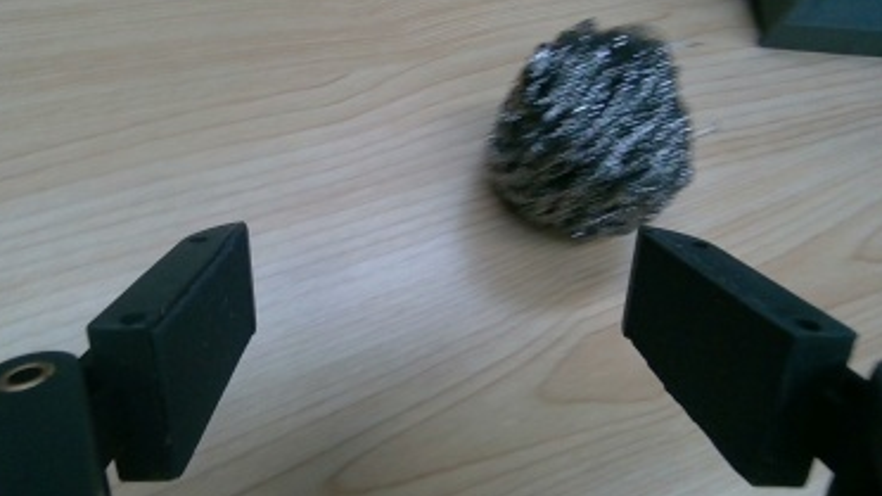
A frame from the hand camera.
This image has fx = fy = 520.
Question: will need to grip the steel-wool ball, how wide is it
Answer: Roughly 5.4 cm.

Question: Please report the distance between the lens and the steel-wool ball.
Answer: It's roughly 13.8 cm from the lens.

